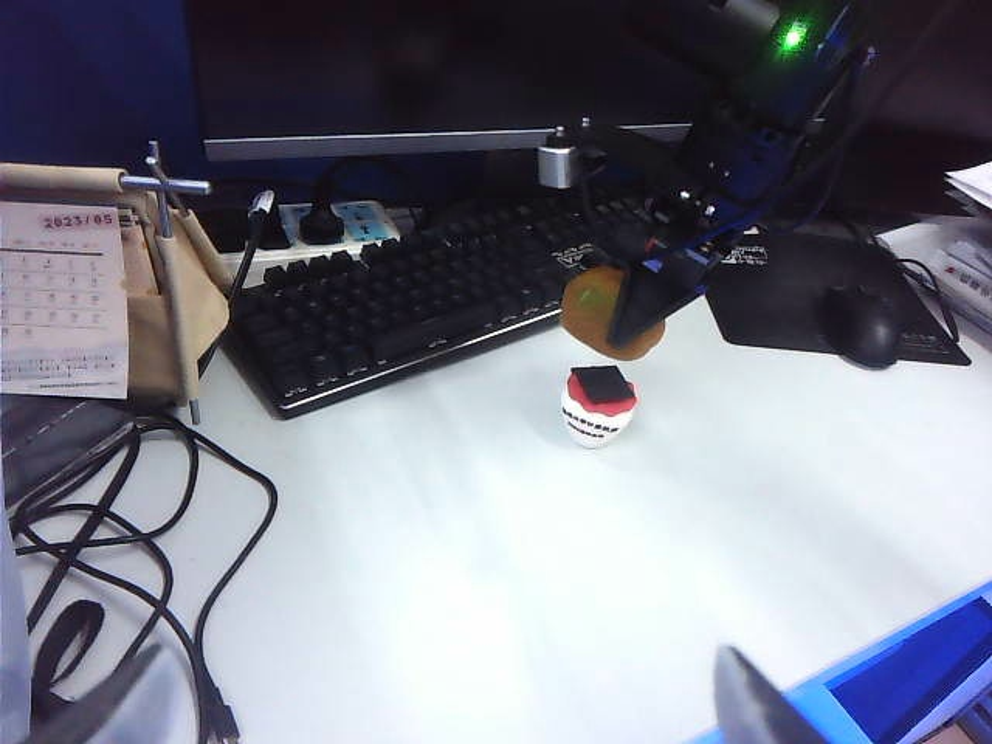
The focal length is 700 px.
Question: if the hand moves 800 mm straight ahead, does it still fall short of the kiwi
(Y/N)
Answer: N

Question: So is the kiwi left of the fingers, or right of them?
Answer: Right

